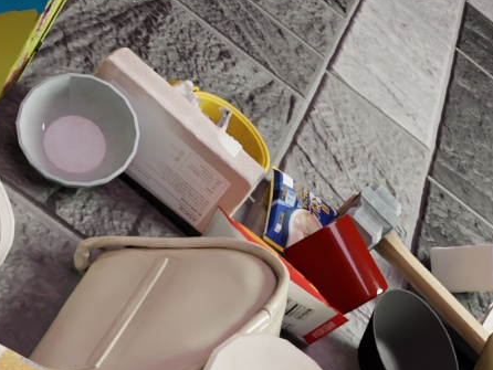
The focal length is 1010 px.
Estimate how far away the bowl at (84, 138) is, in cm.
90.1
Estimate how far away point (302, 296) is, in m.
0.88
